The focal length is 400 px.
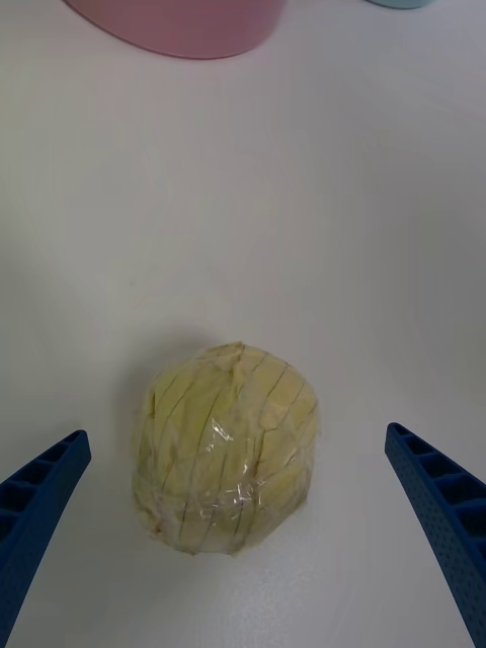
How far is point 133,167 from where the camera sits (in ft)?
0.617

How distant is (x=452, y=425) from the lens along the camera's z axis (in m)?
0.204

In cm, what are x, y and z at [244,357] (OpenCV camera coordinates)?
(0.1, 1.0, 12.7)

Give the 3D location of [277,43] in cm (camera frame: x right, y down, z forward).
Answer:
(2.2, -17.3, 24.1)

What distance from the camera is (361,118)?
244mm

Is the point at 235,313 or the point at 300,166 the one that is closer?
the point at 235,313

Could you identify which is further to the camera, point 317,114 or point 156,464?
point 317,114

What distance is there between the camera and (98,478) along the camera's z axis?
5.83 inches

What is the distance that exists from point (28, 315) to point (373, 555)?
0.584 ft

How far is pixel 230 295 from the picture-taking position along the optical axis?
0.184 metres

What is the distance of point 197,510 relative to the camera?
109mm

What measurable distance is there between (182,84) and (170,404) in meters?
0.178

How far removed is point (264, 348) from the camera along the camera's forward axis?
18.1 cm

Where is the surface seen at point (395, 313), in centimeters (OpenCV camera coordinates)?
(8.1, -0.7, 21.0)

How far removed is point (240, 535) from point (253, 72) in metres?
0.237

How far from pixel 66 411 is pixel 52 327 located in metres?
0.034

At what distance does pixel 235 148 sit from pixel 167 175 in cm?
4.2

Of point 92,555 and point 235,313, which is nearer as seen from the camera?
point 92,555

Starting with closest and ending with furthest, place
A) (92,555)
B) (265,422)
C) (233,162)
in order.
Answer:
(265,422)
(92,555)
(233,162)

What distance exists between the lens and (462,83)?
0.286 meters

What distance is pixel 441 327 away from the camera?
21.8cm

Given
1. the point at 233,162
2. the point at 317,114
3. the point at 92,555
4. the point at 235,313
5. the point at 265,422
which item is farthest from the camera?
the point at 317,114

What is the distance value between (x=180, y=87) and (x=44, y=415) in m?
0.177
